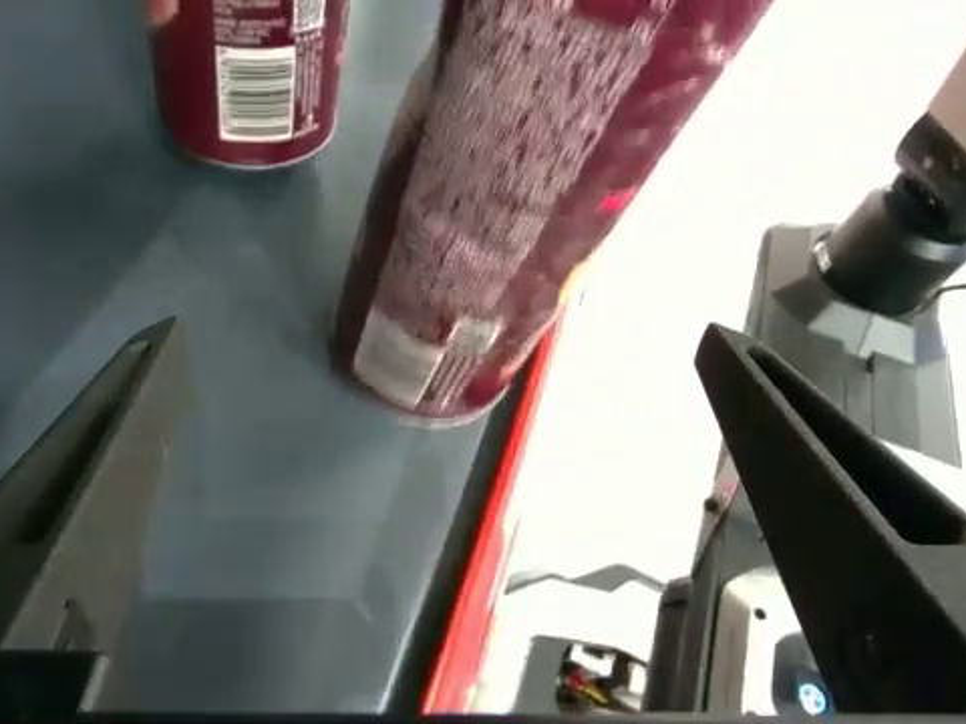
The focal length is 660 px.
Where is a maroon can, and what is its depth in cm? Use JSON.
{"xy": [248, 53], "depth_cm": 19.9}
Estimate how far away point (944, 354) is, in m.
0.489
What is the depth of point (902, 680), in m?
0.076
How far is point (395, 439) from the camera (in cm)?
20.9
